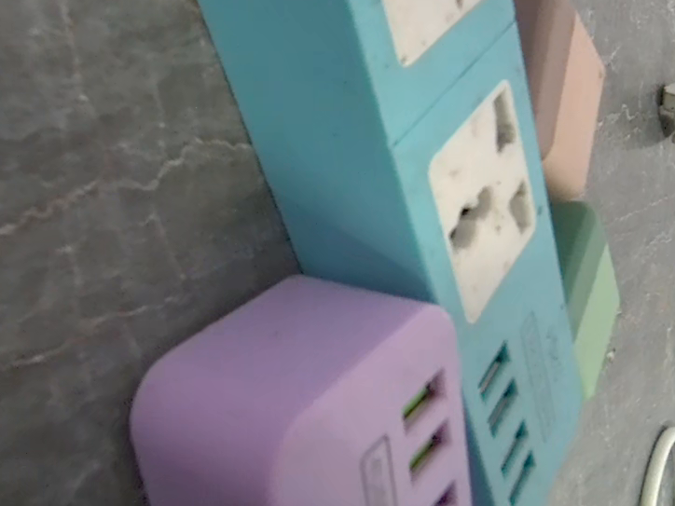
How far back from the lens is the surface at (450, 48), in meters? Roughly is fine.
~0.11 m.
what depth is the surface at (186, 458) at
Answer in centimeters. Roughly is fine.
~9 cm.
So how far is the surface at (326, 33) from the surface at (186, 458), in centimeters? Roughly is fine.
~6 cm.
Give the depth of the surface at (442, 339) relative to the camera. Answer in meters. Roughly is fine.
~0.11 m.
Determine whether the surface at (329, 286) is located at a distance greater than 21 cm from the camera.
No.
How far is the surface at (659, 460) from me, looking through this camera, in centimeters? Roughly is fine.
~37 cm.
